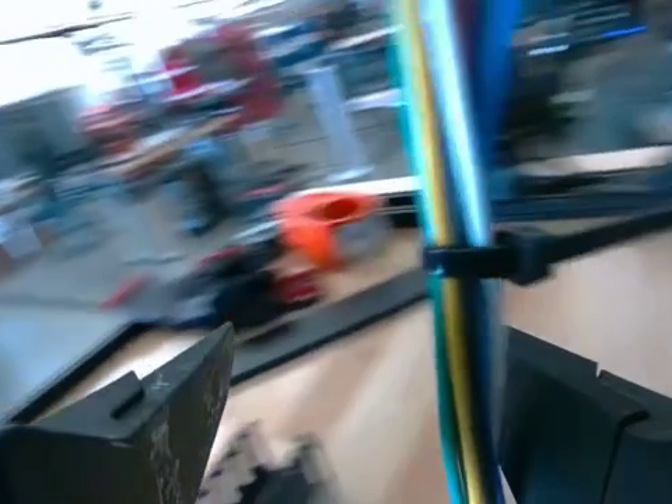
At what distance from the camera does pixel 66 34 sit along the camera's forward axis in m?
3.519

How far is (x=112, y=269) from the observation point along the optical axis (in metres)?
3.902

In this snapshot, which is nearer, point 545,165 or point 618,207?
point 618,207

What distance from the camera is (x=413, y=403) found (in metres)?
0.323

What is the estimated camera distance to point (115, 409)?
5.9cm

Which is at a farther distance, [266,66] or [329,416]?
[266,66]

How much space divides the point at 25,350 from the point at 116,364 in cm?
301.2

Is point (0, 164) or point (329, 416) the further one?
point (0, 164)

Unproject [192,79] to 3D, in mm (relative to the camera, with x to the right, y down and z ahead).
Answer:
(-1244, -1494, 3860)

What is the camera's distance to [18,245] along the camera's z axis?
3.661 meters

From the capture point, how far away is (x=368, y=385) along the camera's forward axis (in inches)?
13.92

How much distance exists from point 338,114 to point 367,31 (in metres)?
0.779

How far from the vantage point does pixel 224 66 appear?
3884 mm

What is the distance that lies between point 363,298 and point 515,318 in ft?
0.476

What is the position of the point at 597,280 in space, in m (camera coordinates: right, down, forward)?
(0.218, 0.024, 0.387)

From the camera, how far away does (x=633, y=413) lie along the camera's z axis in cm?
6.2

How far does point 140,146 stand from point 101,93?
518 mm
